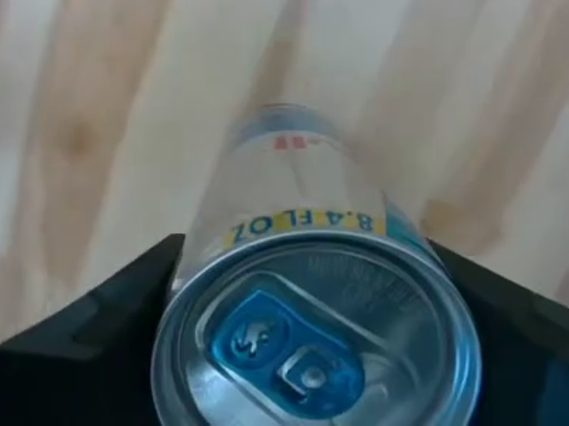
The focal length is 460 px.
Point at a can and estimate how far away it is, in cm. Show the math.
Position in the image: (317, 333)
Endpoints: (177, 265), (442, 265)
Apparent size = 442 - 177 = 265 px
Physical size: about 4.1 cm
Distance from the camera = focal length * physical size / apparent size = 460 * 4.1 / 265 = 7.1 cm
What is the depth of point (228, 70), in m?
0.190
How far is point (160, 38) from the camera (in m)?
0.187
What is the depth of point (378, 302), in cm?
7.1
